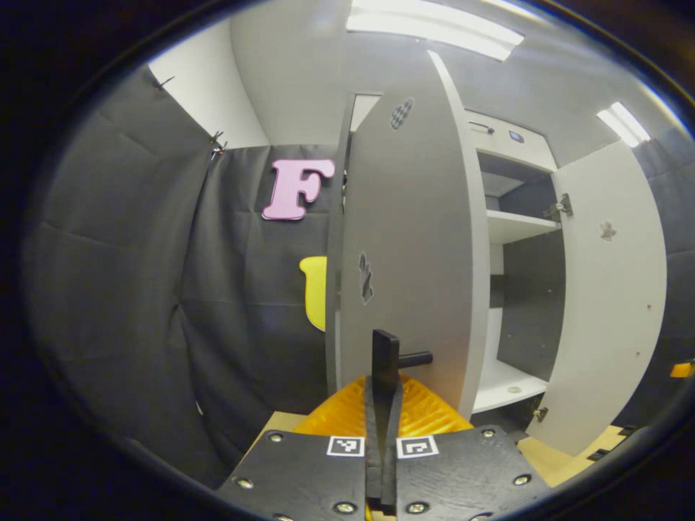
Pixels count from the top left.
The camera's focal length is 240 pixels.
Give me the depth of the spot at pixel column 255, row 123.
1913 millimeters
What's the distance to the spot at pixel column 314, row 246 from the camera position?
903 millimeters
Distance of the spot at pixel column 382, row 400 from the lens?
115 millimeters
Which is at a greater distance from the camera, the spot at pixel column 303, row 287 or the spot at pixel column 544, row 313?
the spot at pixel column 303, row 287
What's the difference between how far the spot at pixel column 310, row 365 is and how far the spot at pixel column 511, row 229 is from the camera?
378 millimeters
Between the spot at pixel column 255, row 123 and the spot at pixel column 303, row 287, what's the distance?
2211 millimeters
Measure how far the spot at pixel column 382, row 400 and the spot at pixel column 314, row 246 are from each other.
818 millimeters
